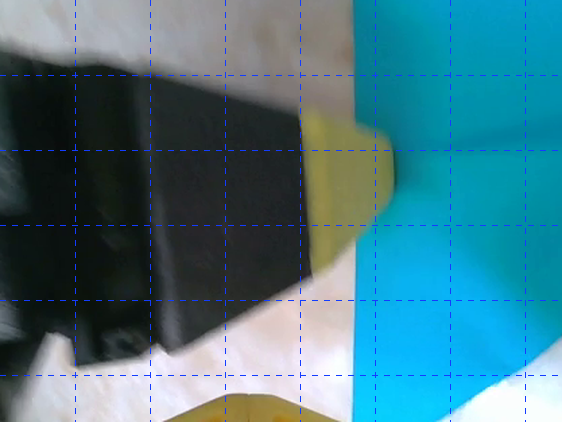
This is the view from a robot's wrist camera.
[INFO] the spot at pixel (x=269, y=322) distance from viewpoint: 17 cm.
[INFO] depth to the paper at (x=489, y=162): 12 cm.
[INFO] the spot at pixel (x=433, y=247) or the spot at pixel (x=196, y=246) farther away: The spot at pixel (x=433, y=247).
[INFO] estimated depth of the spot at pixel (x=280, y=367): 17 cm.
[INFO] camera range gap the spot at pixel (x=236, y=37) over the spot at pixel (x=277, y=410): 9 cm.
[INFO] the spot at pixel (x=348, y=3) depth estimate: 15 cm.
